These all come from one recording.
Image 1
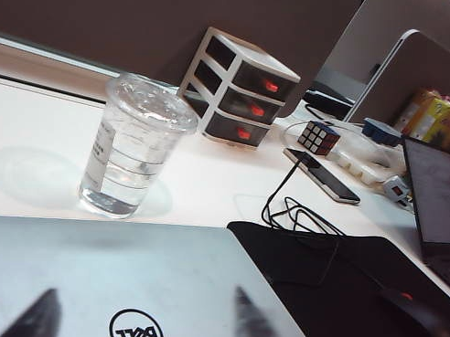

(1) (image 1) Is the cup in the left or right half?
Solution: Left
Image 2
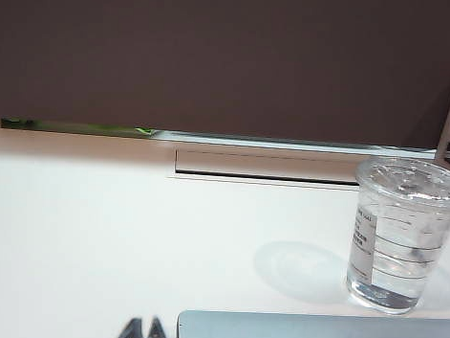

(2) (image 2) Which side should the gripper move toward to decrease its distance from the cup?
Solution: Right
